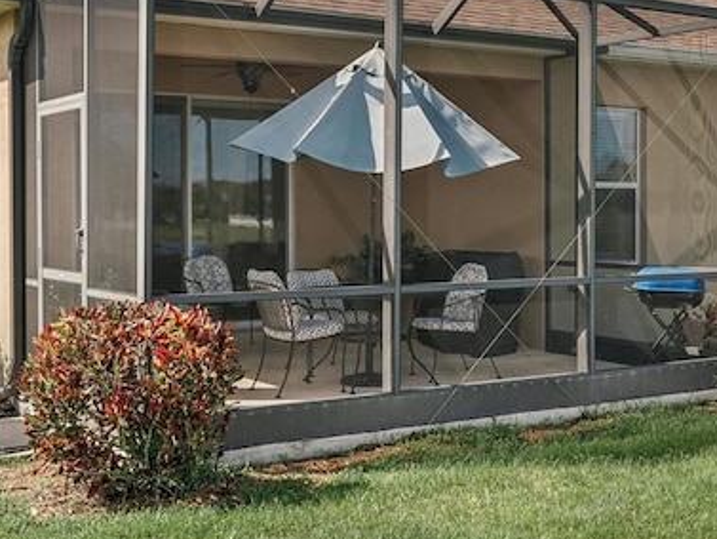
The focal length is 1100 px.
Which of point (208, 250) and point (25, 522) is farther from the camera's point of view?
point (208, 250)

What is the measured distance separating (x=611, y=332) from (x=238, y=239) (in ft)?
10.5

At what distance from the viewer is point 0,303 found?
8386mm

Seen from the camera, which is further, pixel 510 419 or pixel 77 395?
pixel 510 419

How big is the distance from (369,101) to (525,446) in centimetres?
245

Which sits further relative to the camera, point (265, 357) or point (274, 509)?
point (265, 357)

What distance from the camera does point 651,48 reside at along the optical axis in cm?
846

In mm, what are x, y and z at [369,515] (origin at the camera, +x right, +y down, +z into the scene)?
(56, 1165, 5260)

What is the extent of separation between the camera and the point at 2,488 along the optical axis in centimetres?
589

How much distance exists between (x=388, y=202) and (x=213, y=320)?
135cm

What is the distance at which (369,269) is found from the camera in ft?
24.4

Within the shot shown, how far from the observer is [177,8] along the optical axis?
25.3ft

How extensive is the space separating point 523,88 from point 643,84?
1.05 metres

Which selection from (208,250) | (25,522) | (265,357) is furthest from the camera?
(208,250)

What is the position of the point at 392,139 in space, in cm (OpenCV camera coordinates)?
(22, -82, 693)

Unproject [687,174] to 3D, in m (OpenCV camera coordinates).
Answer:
(2.59, -0.75, 8.52)

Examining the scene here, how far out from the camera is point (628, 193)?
8324 millimetres

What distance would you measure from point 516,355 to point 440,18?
2.83m

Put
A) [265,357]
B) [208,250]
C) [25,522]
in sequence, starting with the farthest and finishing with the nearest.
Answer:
1. [208,250]
2. [265,357]
3. [25,522]

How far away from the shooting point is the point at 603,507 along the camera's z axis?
537cm

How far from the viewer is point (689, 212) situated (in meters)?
8.51

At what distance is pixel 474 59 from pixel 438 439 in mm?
3448

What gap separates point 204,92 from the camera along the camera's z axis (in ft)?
29.2
